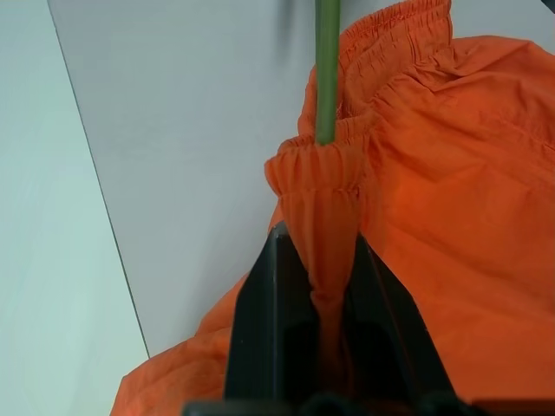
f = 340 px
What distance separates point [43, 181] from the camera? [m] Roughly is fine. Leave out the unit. 0.36
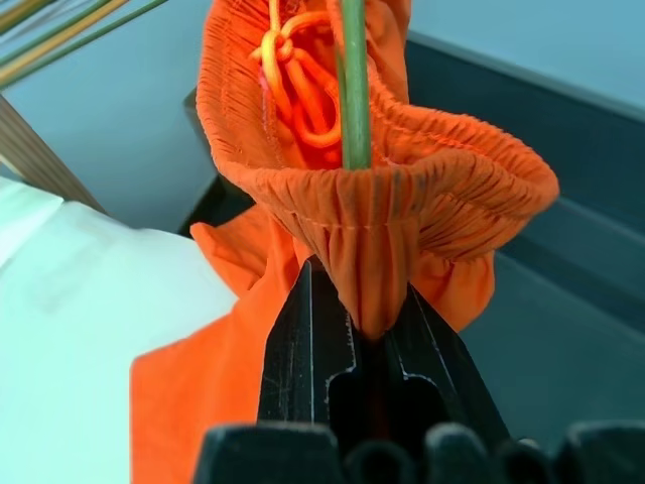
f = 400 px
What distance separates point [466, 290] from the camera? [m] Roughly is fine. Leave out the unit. 0.10
